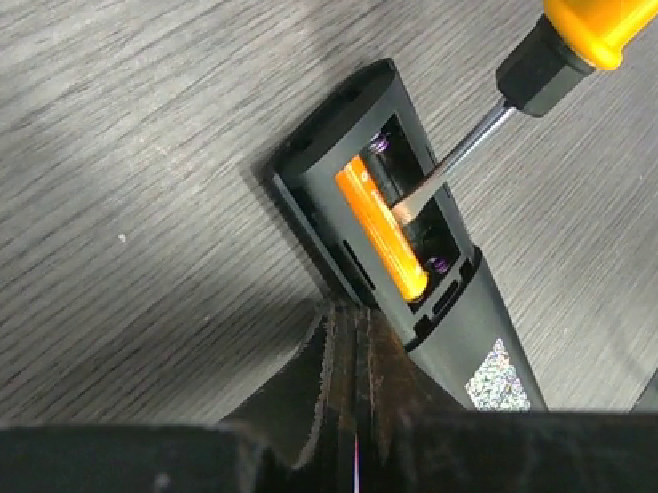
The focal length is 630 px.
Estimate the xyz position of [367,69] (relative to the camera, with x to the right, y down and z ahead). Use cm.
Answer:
(0.9, -4.0, 14.2)

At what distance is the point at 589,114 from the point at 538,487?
0.696 ft

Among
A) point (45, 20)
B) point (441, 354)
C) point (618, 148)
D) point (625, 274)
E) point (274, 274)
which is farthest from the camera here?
point (625, 274)

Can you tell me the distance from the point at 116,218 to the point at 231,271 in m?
0.028

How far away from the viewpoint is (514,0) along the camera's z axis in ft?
0.570

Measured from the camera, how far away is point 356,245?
13.7cm

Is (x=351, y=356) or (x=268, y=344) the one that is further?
(x=268, y=344)

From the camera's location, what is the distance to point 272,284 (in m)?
0.139

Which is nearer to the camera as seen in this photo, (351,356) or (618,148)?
(351,356)

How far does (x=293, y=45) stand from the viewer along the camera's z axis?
0.128m

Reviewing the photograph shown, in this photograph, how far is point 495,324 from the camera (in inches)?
7.03

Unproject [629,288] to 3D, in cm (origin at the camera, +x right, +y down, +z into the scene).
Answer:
(14.0, 2.0, 28.4)

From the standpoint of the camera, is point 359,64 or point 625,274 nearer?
point 359,64

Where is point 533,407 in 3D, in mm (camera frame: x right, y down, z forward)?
(69, 54, 209)

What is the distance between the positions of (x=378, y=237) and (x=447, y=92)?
4.9cm

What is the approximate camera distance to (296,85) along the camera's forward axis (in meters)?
0.131

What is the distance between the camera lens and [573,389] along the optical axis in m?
0.267

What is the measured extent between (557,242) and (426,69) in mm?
101

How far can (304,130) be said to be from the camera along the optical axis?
134mm

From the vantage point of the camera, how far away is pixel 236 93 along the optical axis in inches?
4.79

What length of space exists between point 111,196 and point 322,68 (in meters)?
0.052

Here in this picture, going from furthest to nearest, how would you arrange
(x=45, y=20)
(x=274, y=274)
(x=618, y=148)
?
1. (x=618, y=148)
2. (x=274, y=274)
3. (x=45, y=20)

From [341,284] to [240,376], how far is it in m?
0.031
